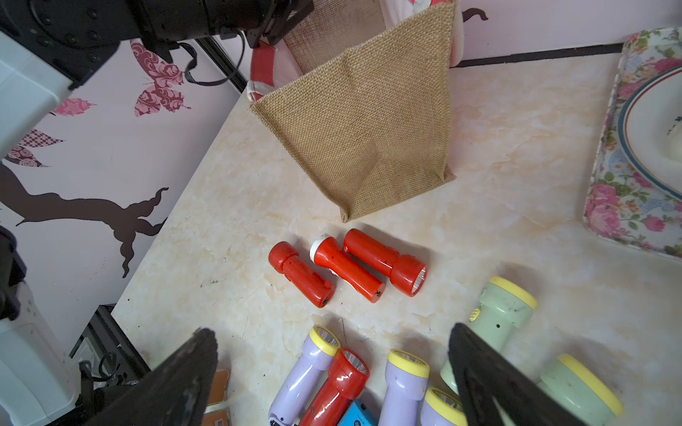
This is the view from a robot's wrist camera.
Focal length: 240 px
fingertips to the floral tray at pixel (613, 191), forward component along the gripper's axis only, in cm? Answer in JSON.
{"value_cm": 19.8}
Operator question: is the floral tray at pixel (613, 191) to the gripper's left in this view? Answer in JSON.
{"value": false}
